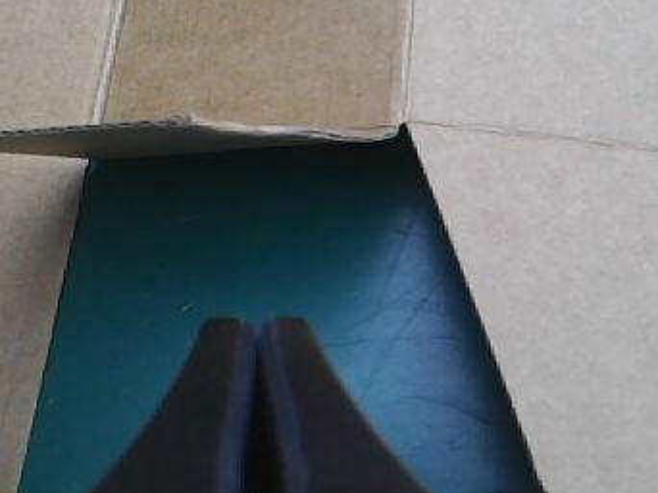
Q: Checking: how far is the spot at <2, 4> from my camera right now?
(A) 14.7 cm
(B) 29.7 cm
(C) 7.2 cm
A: B
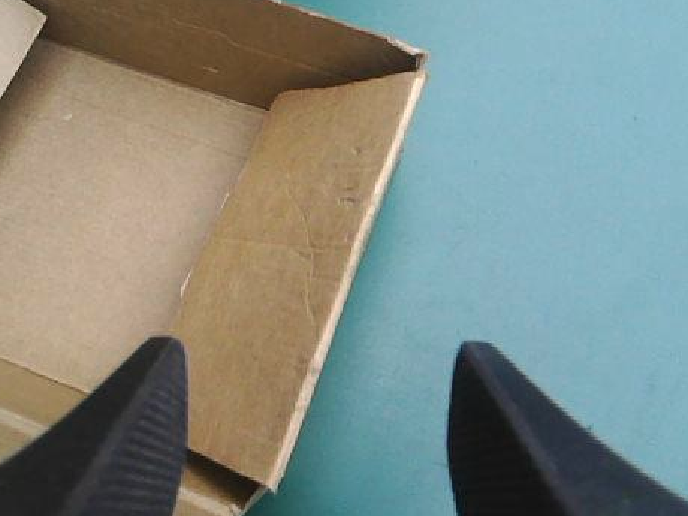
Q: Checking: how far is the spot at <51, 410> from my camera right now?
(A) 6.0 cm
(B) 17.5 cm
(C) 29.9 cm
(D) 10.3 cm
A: C
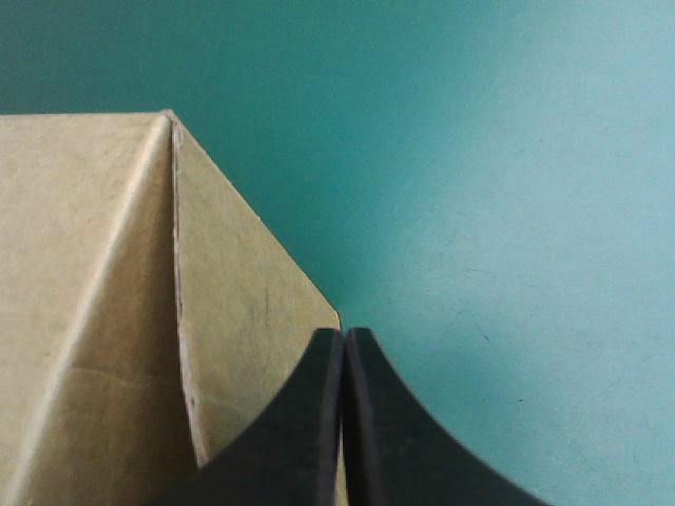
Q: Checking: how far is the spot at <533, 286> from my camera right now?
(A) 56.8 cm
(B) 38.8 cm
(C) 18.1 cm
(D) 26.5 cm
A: D
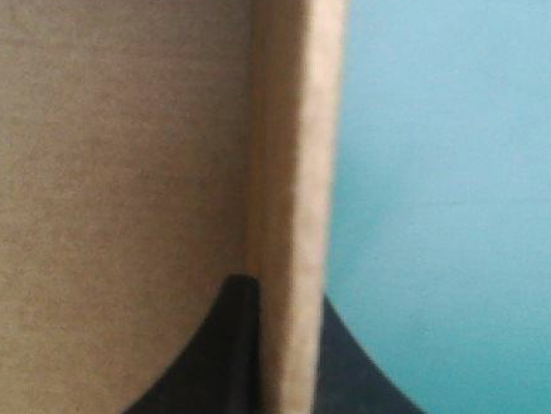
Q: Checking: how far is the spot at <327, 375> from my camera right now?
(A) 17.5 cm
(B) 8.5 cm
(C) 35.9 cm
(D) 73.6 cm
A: B
